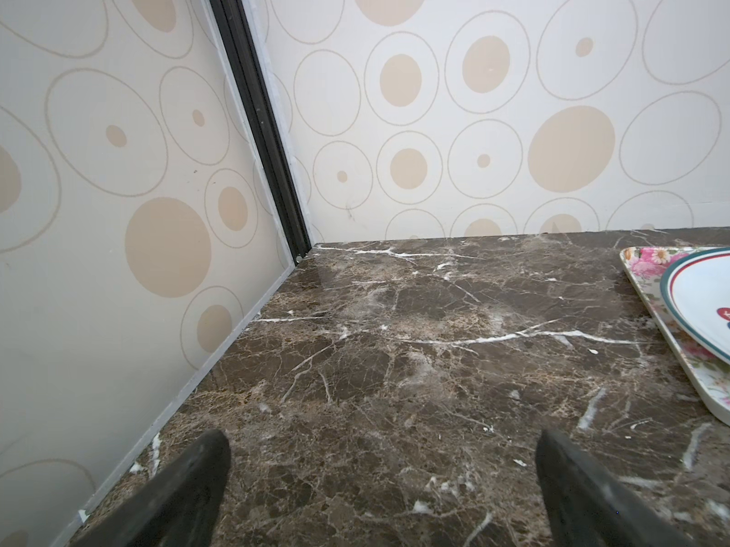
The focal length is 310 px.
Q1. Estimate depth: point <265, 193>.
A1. Estimated at 0.520 m.

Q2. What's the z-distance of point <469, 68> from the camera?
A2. I'd say 0.395 m.

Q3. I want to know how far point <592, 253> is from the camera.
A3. Looks like 0.363 m.

